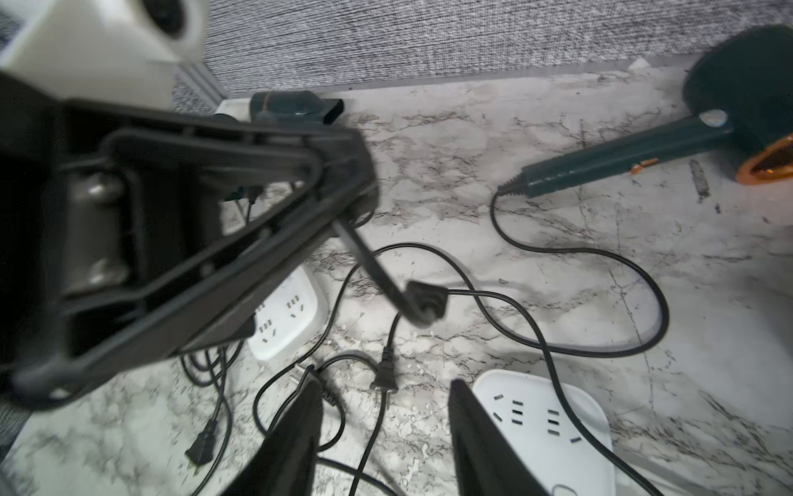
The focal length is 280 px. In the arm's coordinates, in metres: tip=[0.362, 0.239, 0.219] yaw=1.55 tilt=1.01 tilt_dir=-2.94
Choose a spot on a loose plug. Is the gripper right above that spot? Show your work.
Loose plug: pixel (384, 380)
Spot straight below the gripper: (456, 405)
Offset right in the image ≈ -0.066 m
Offset up in the image ≈ 0.020 m
Image right, in the arm's axes = (cos(yaw), sin(yaw)) = (cos(1.55), sin(1.55)) = (0.021, 1.000)
Image up, in the arm's axes = (-sin(yaw), cos(yaw)) = (-1.000, 0.021)
Move = offset right * image right + offset up * image up = -0.066 * (0.021, 1.000) + 0.020 * (-1.000, 0.021) = (-0.021, -0.066) m
Goal = tip + move = (0.362, 0.239) + (-0.021, -0.066) = (0.341, 0.173) m
Length of the move = sqrt((-0.021)^2 + (-0.066)^2) = 0.069 m
Lined up (within 0.02 m)? 0.069 >= 0.02, so no
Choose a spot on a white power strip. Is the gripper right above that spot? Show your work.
White power strip: pixel (549, 425)
Spot straight below the gripper: (456, 405)
Offset right in the image ≈ 0.073 m
Offset up in the image ≈ -0.011 m
Image right, in the arm's axes = (cos(yaw), sin(yaw)) = (cos(1.55), sin(1.55)) = (0.021, 1.000)
Image up, in the arm's axes = (-sin(yaw), cos(yaw)) = (-1.000, 0.021)
Move = offset right * image right + offset up * image up = 0.073 * (0.021, 1.000) + (-0.011) * (-1.000, 0.021) = (0.013, 0.073) m
Goal = tip + move = (0.362, 0.239) + (0.013, 0.073) = (0.375, 0.312) m
Length of the move = sqrt(0.013^2 + 0.073^2) = 0.074 m
Lined up (within 0.02 m)? 0.074 >= 0.02, so no
